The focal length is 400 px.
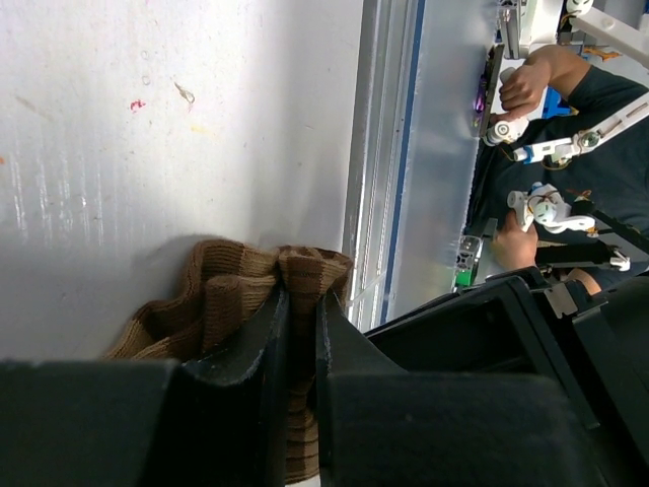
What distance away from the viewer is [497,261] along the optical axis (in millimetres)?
951

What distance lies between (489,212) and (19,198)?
1.104 metres

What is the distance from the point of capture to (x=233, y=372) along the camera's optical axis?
0.071m

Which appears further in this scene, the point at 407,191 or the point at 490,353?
the point at 407,191

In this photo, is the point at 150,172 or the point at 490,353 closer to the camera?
the point at 150,172

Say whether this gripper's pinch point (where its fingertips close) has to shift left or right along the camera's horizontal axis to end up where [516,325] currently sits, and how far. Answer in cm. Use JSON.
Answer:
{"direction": "right", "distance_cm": 6.6}

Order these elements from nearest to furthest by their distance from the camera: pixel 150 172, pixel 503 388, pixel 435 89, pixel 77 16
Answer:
pixel 503 388 → pixel 77 16 → pixel 150 172 → pixel 435 89

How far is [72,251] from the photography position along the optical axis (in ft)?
0.259

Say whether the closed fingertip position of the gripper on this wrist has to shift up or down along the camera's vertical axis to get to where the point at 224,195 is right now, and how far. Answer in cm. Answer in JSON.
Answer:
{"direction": "up", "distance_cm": 3.3}

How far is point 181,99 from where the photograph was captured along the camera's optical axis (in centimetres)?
9.6

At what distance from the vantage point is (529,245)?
91.0cm

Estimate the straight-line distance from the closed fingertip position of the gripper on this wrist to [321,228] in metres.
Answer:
0.044

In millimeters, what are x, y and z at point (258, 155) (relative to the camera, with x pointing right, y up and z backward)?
(-21, 29, -129)

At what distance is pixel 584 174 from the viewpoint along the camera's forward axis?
93.8cm

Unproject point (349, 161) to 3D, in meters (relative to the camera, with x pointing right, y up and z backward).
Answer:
(0.013, 0.042, -0.198)

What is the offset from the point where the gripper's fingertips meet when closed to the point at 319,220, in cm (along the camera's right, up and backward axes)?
(0.4, 2.9, -3.1)

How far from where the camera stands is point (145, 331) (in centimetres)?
9.9

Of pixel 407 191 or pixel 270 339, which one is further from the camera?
pixel 407 191

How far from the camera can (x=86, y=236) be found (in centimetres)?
8.1

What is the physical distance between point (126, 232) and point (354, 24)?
14.0 centimetres

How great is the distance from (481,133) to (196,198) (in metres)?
0.626

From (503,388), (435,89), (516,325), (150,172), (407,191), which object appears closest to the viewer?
(503,388)

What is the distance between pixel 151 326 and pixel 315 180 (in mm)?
93

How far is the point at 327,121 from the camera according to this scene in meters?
0.168

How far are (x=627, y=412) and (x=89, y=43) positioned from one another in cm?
17.0

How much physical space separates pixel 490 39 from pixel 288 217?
0.563 meters

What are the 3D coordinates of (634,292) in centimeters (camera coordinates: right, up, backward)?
(11.4, -1.7, -14.4)
